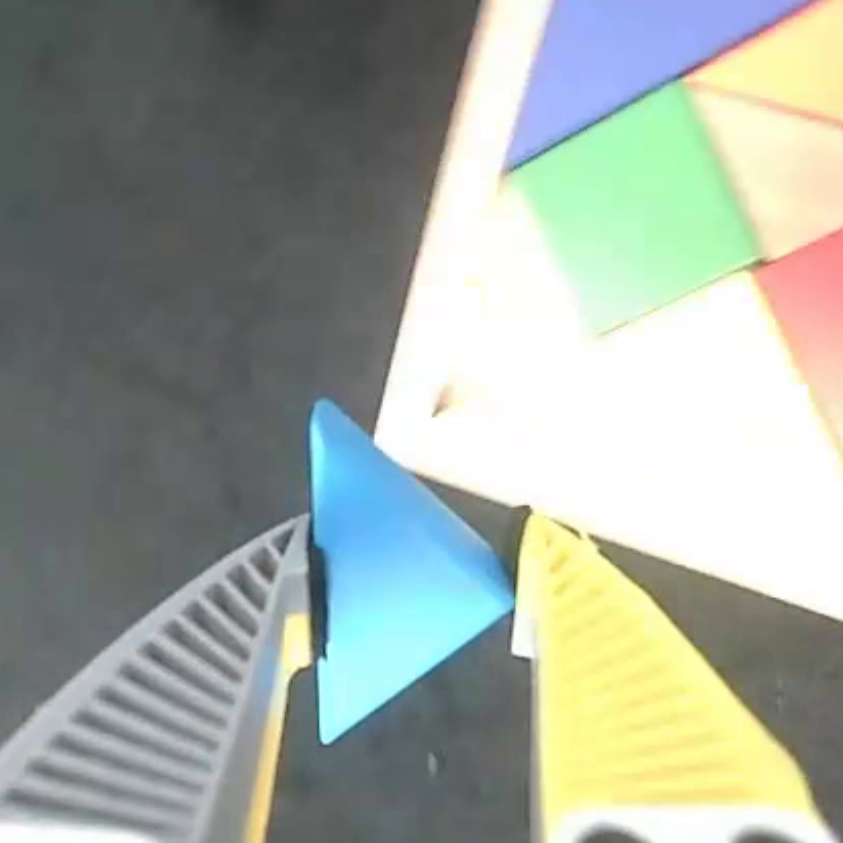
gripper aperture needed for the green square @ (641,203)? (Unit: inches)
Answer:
1.3 inches
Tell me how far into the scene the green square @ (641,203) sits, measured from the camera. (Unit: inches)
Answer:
6.8 inches
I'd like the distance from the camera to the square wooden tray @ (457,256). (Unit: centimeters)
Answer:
18.8 centimeters
